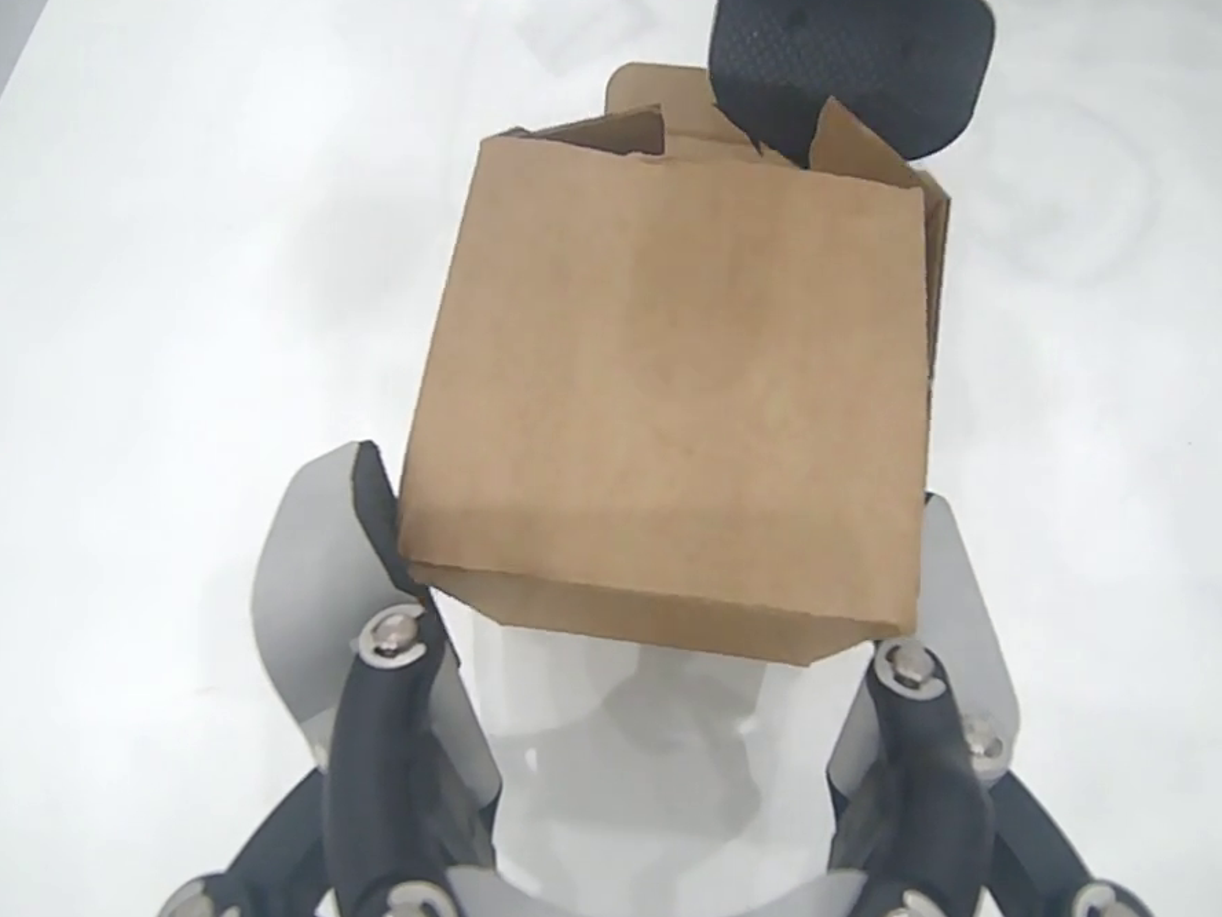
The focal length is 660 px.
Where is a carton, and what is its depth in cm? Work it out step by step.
Location: (674, 351)
Endpoints: (426, 358), (928, 429)
Size in pixels = √((928 − 426)² + (429 − 358)²) = 507 px
Real size ≈ 7.9 cm
Depth = focal length × real size ÷ size in pixels = 660 × 7.9 ÷ 507 = 10.3 cm
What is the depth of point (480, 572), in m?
0.09
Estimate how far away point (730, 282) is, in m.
0.11
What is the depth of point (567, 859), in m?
0.16
